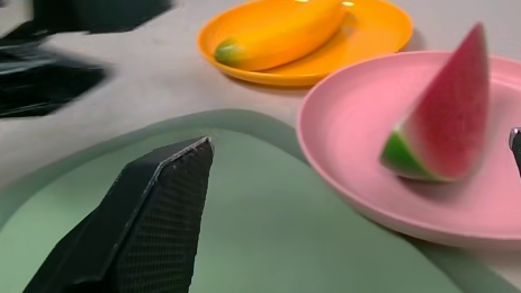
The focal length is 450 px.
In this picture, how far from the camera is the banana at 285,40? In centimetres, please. 38.1cm
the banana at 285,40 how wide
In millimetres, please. 37mm
